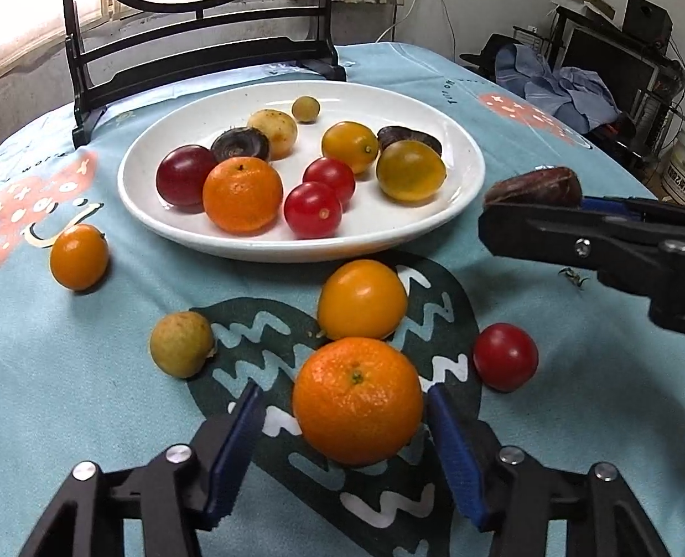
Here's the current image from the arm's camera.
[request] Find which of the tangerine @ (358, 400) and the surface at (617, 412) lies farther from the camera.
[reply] The surface at (617, 412)
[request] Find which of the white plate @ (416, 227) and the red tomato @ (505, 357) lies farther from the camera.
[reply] The white plate
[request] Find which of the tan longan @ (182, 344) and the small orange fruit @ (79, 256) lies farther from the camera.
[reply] The small orange fruit
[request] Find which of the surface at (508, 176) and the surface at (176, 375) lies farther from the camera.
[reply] The surface at (508, 176)
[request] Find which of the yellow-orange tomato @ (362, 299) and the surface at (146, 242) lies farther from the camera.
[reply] The surface at (146, 242)
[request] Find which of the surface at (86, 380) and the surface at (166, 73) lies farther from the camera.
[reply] The surface at (166, 73)
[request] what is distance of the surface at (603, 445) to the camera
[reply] 11.4 centimetres
